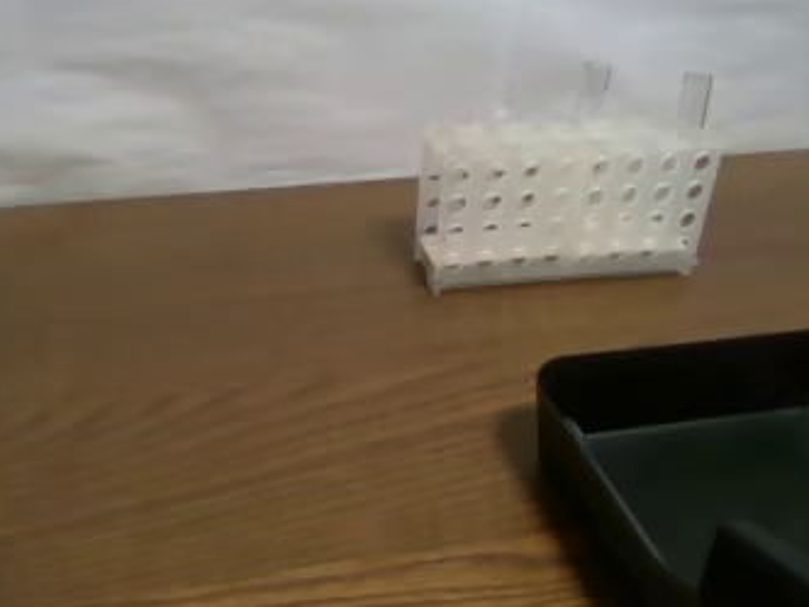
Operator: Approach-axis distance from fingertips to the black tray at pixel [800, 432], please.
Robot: 0.242m
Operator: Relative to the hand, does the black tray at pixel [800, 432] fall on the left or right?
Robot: right
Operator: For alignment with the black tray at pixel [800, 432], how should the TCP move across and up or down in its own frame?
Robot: right: 0.230m, down: 0.161m
